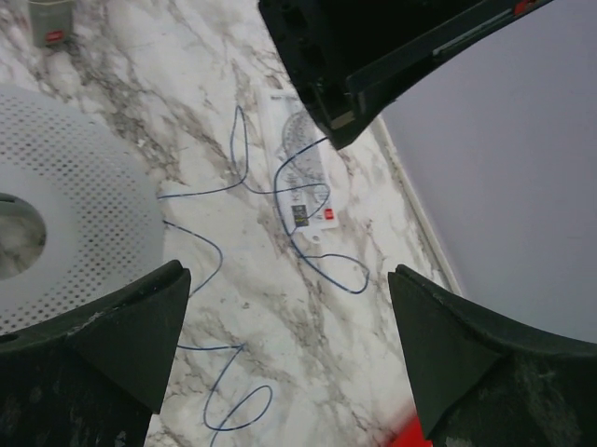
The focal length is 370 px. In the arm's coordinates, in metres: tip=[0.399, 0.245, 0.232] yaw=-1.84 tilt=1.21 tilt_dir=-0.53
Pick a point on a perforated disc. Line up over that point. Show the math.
Perforated disc: pixel (62, 163)
Spot straight below the gripper: (160, 302)
Error right in the image ~ -0.087 m
Error up in the image ~ 0.086 m
Image right, in the arm's axes = (cos(yaw), sin(yaw)) = (cos(-1.84), sin(-1.84)) = (-0.266, -0.964)
Image up, in the arm's axes = (-sin(yaw), cos(yaw)) = (0.964, -0.266)
Move = error right * image right + error up * image up = -0.087 * (-0.266, -0.964) + 0.086 * (0.964, -0.266) = (0.106, 0.061) m
Goal = tip + move = (0.399, 0.245) + (0.106, 0.061) = (0.505, 0.306) m
Length of the move = sqrt(0.106**2 + 0.061**2) = 0.122 m
Lined up to begin with (within 0.02 m)? 0.122 >= 0.02, so no
